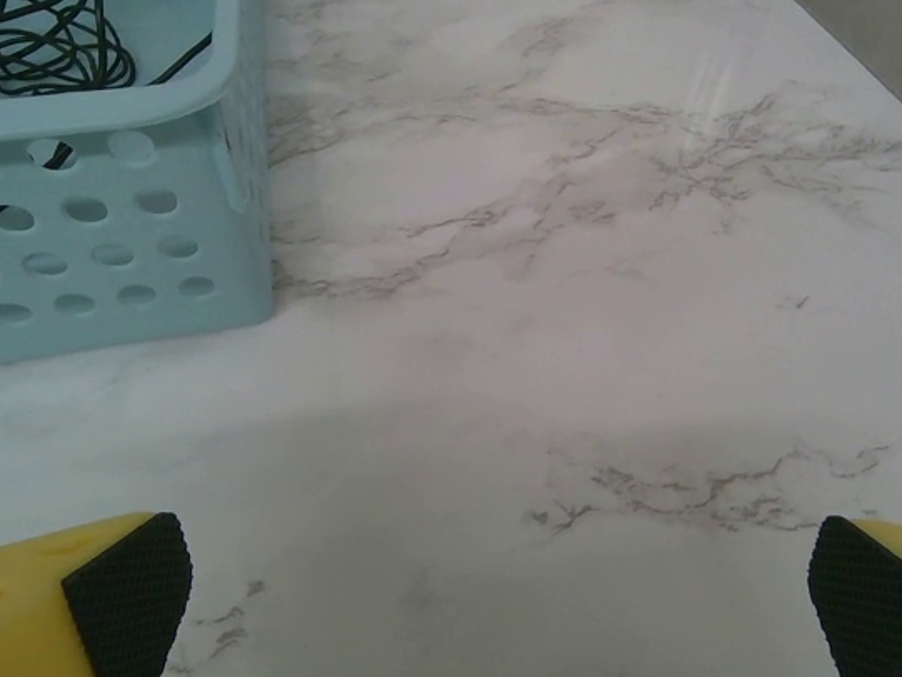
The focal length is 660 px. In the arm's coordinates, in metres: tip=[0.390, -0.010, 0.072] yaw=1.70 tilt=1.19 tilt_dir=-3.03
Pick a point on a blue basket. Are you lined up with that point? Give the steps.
Blue basket: at (114, 259)
Spot straight below the gripper: (492, 657)
Offset right in the picture ≈ -0.090 m
Offset up in the picture ≈ 0.074 m
Picture right, in the arm's axes = (cos(yaw), sin(yaw)) = (cos(1.70), sin(1.70)) = (-0.129, 0.992)
Picture up, in the arm's axes = (-sin(yaw), cos(yaw)) = (-0.992, -0.129)
Move = offset right × picture right + offset up × picture up = -0.090 × (-0.129, 0.992) + 0.074 × (-0.992, -0.129) = (-0.062, -0.099) m
Target = tip + move = (0.390, -0.010) + (-0.062, -0.099) = (0.328, -0.109) m
Length of the move = √((-0.062)² + (-0.099)²) = 0.117 m
Lined up (within 0.02 m)? 0.117 ≥ 0.02, so no
